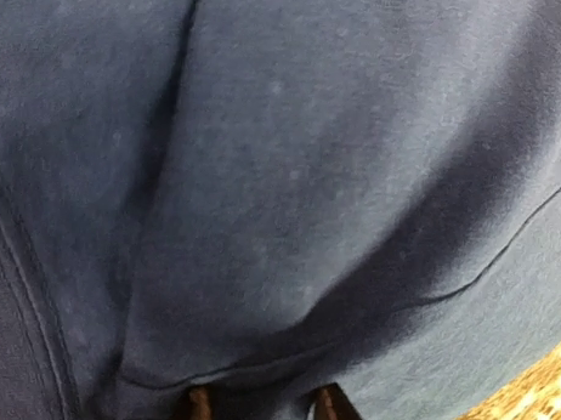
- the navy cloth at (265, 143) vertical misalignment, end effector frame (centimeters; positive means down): -6.1
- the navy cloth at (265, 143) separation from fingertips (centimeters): 6.2
